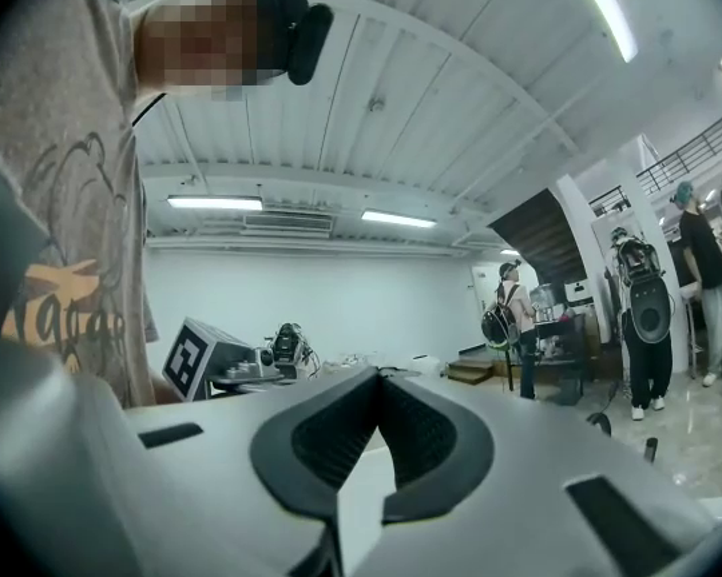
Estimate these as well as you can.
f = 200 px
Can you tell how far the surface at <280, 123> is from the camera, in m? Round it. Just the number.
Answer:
1.4
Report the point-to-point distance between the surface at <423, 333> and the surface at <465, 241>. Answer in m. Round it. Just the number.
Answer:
2.1
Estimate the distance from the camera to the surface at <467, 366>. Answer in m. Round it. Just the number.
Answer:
3.2
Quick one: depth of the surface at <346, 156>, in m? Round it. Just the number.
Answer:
1.9
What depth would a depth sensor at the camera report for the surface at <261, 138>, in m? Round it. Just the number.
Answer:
1.5
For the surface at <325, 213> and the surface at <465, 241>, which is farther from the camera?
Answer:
surface at <465, 241>
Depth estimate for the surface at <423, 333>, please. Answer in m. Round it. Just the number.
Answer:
3.8
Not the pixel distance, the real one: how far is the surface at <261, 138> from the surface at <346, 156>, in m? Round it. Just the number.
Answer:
0.9
